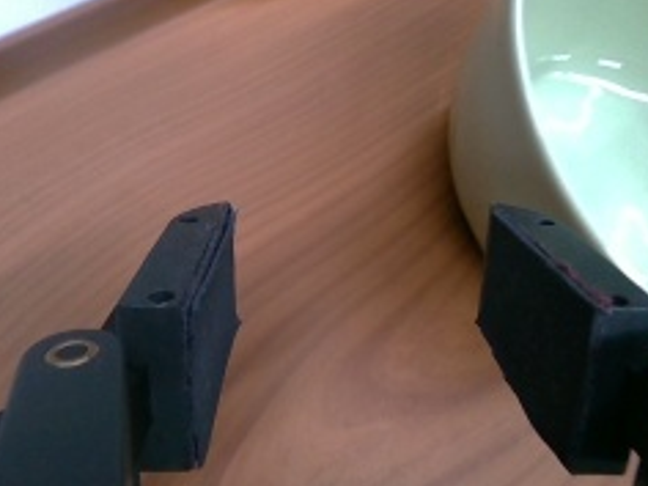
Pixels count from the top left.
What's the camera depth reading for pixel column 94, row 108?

183mm

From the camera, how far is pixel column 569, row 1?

213mm

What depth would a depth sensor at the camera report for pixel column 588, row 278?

82mm

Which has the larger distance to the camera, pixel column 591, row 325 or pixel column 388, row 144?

Pixel column 388, row 144

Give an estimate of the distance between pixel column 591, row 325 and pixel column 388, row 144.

158mm

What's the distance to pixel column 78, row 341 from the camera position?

70mm

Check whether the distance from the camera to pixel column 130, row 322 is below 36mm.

No

